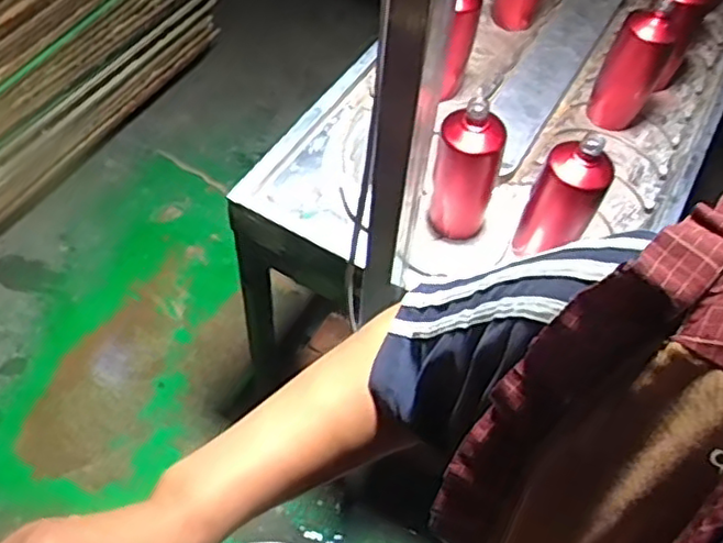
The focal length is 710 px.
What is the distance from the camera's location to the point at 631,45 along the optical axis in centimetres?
100.4

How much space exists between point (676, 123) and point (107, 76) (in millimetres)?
1298

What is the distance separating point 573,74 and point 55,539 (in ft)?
3.460

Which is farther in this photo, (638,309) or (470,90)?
(470,90)

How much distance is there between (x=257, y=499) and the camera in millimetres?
404

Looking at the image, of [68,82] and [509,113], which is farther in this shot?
[68,82]

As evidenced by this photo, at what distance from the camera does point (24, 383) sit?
4.883 ft

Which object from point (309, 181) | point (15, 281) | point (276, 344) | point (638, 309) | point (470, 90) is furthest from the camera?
point (15, 281)

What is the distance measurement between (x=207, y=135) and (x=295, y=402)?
5.276 ft

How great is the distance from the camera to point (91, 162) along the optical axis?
6.037 ft

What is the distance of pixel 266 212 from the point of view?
945mm

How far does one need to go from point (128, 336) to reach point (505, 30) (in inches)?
39.80

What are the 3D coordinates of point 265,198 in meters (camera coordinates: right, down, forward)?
(-0.129, -0.098, 0.958)

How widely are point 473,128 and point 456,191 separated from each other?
13.4 cm

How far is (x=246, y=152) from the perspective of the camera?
1.918 meters

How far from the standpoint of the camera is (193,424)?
4.978 ft

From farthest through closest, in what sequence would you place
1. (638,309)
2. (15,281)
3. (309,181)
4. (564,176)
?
(15,281) → (309,181) → (564,176) → (638,309)

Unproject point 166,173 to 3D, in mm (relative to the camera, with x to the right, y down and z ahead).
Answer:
(-507, -256, 1854)

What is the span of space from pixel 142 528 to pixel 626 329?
0.908 ft

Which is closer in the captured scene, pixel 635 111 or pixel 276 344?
pixel 635 111

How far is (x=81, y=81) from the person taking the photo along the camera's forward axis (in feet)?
5.498

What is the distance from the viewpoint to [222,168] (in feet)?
6.174

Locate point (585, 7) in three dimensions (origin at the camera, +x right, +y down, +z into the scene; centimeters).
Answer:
(40.2, -47.5, 128.0)
